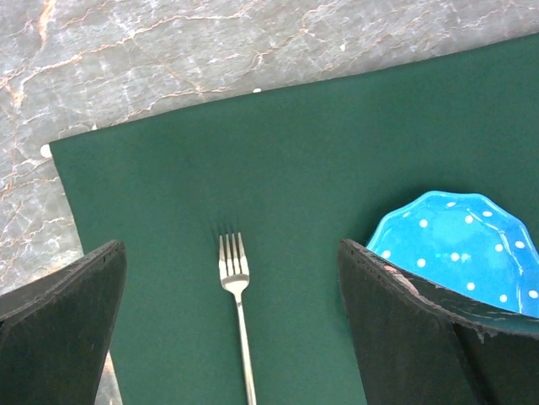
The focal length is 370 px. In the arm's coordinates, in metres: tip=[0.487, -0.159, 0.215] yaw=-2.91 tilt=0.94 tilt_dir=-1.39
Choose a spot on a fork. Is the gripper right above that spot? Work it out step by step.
Fork: pixel (232, 261)
Going straight down, the gripper lands at: (216, 236)
Error right in the image ≈ 0.014 m
Error up in the image ≈ -0.024 m
Image right, in the arm's axes = (cos(yaw), sin(yaw)) = (cos(-2.91), sin(-2.91)) = (-0.973, -0.230)
Image up, in the arm's axes = (-sin(yaw), cos(yaw)) = (0.230, -0.973)
Move = error right * image right + error up * image up = 0.014 * (-0.973, -0.230) + (-0.024) * (0.230, -0.973) = (-0.019, 0.020) m
New position = tip + move = (0.487, -0.159) + (-0.019, 0.020) = (0.468, -0.139) m
Length of the move = sqrt((-0.019)^2 + 0.020^2) = 0.028 m
Lined up (within 0.02 m)? 0.028 >= 0.02, so no
